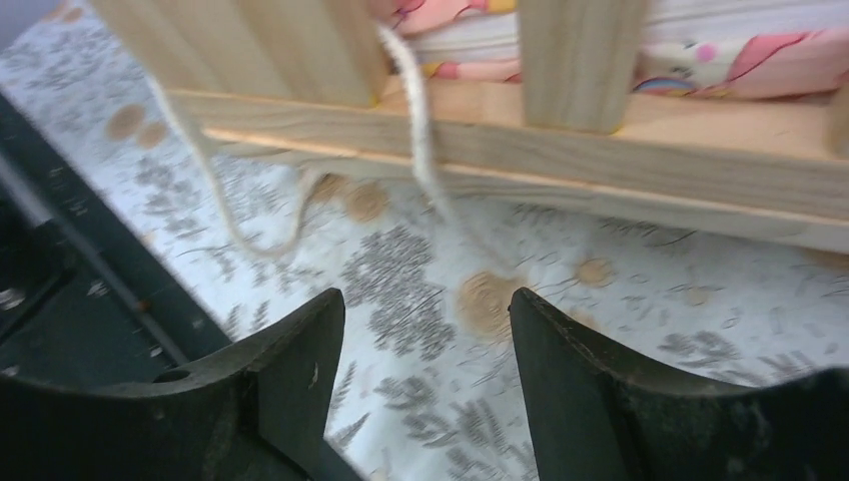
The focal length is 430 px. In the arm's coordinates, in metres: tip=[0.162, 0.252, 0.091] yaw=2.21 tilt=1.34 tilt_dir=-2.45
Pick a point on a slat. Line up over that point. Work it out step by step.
Slat: pixel (579, 34)
Where the gripper would land: (467, 352)
Error right in the picture: about 0.052 m
Error up in the picture: about 0.031 m
Picture right, in the arm's axes = (cos(yaw), sin(yaw)) = (cos(2.21), sin(2.21)) = (-0.597, 0.803)
Picture up, in the arm's axes = (-sin(yaw), cos(yaw)) = (-0.803, -0.597)
Move = error right * picture right + error up * picture up = 0.052 * (-0.597, 0.803) + 0.031 * (-0.803, -0.597) = (-0.056, 0.023) m
Target = tip + move = (0.162, 0.252) + (-0.056, 0.023) = (0.106, 0.275) m
Length of the move = sqrt((-0.056)^2 + 0.023^2) = 0.061 m
Lined up already (within 0.02 m)? 0.061 >= 0.02, so no
